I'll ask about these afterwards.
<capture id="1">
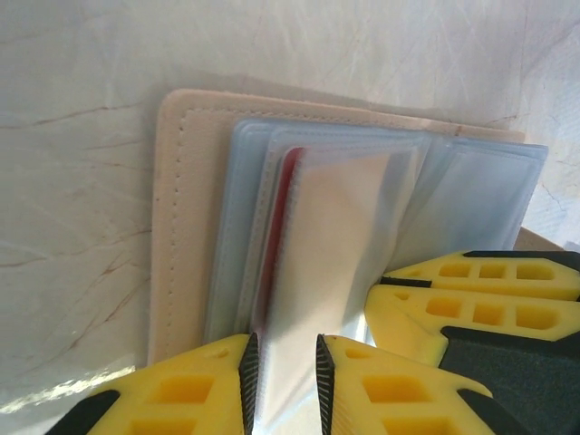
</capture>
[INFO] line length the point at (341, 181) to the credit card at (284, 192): 1.9 cm
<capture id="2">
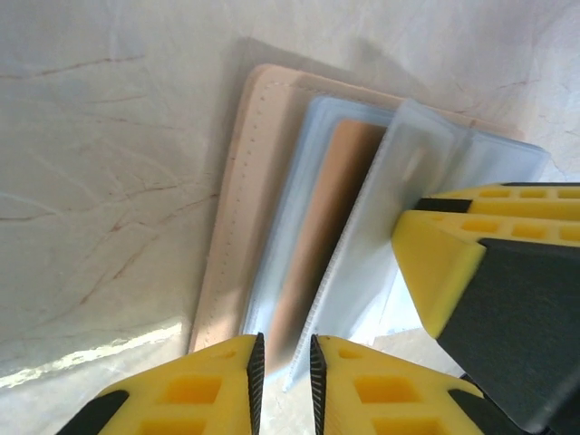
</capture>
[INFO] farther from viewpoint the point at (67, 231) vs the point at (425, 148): the point at (425, 148)
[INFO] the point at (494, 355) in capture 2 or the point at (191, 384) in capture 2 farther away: the point at (494, 355) in capture 2
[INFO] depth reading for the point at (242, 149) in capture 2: 8.1 cm
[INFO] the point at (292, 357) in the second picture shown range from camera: 13.6 cm
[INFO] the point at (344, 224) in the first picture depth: 10.5 cm
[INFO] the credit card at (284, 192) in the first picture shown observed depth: 8.7 cm
